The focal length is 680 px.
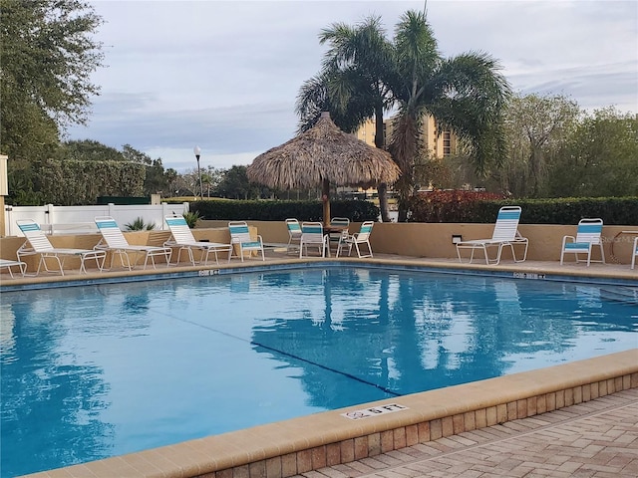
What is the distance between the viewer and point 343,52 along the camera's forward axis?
17750mm

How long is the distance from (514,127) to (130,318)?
27.5m

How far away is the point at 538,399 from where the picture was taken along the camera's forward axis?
424cm

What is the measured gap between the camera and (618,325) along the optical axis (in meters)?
7.66

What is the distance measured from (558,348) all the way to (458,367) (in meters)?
1.29

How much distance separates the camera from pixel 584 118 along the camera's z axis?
31781mm

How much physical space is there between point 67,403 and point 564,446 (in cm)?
347

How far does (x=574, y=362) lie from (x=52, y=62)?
16.6m

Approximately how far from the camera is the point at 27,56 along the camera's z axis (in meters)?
16.6

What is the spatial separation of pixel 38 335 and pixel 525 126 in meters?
29.0

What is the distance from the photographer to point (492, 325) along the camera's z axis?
7.80 meters

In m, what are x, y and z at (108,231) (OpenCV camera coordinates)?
(-3.94, -0.14, 12.67)

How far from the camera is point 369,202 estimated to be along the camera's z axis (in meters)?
18.5

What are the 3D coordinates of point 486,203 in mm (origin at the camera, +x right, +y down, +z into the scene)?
(3732, -786, 15062)

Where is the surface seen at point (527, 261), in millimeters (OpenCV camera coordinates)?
(4127, 443, 13398)

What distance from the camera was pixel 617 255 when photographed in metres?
12.5

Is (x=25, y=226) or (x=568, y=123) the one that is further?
(x=568, y=123)

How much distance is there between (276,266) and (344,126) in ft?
20.3

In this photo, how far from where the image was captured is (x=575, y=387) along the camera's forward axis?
4.41 metres

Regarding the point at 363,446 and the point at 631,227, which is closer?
the point at 363,446

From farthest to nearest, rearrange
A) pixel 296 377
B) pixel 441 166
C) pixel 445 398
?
pixel 441 166 → pixel 296 377 → pixel 445 398

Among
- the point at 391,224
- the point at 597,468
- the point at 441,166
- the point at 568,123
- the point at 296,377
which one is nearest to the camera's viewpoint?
the point at 597,468

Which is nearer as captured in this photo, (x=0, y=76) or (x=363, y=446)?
(x=363, y=446)
